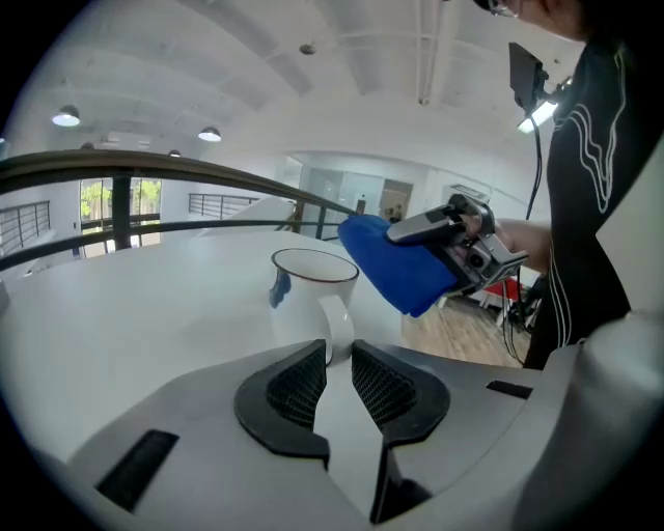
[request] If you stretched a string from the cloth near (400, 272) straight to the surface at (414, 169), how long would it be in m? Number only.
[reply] 4.75
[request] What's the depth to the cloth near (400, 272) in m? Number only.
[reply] 0.17
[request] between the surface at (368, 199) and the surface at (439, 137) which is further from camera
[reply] surface at (368, 199)
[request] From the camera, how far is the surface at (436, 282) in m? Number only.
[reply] 0.15
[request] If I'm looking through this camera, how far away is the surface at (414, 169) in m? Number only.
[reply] 3.59
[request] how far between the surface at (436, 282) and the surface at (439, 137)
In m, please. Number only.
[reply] 3.66
